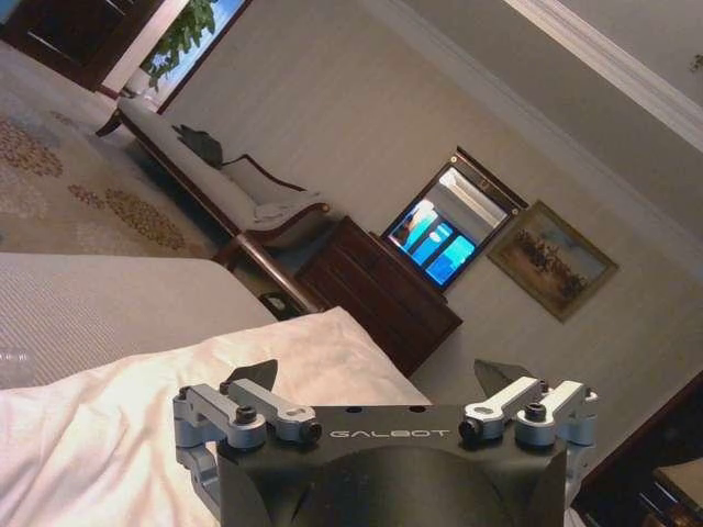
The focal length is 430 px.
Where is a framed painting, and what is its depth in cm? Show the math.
Pixel: (543, 253)
Edge pixels: (512, 226), (591, 295)
Size in the image = sqrt((591 - 512)**2 + (295 - 226)**2) = 105 px
Physical size ~ 80.5 cm
Distance = focal length * physical size / size in the image = 430 * 80.5 / 105 = 329.7 cm
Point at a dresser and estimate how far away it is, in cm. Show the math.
Pixel: (357, 273)
Edge pixels: (324, 247), (438, 345)
Size in the image = sqrt((438 - 324)**2 + (345 - 247)**2) = 150 px
Physical size ~ 109.7 cm
Distance = focal length * physical size / size in the image = 430 * 109.7 / 150 = 314.5 cm
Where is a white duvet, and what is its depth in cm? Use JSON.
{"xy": [89, 450], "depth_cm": 46.5}
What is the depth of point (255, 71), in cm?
386.4
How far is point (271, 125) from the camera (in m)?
3.832
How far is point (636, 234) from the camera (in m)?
3.313
